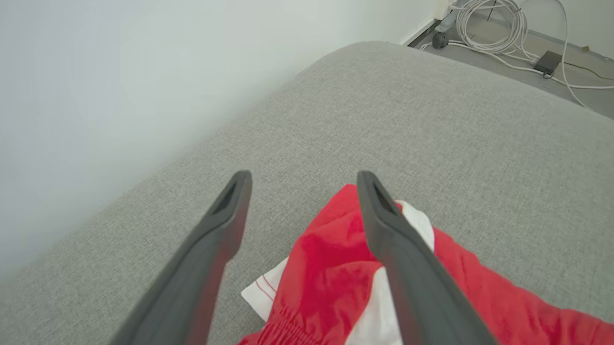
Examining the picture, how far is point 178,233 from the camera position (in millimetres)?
211

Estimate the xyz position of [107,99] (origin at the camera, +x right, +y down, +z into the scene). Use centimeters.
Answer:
(-23.8, -8.7, 30.1)

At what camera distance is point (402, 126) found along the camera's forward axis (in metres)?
0.269

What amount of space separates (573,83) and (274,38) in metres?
0.947

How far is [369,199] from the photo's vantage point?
8.5cm

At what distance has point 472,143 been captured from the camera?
254 mm

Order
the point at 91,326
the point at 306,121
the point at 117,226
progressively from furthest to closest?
the point at 306,121 → the point at 117,226 → the point at 91,326

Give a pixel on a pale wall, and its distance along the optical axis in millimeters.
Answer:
(81,58), 260 millimeters

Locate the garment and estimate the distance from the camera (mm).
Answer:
(338, 282), 138 mm

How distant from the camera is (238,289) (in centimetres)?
18.1

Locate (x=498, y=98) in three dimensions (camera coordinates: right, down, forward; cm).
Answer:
(21.0, -8.1, 29.4)

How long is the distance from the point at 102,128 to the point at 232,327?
0.294m

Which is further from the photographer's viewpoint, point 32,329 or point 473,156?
point 473,156

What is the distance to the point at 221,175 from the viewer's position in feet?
0.808

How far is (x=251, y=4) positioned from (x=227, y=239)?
16.01 inches

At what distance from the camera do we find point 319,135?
0.269 m

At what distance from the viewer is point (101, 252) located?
8.25 inches

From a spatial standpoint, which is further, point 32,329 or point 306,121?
point 306,121

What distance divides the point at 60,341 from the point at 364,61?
0.401 meters
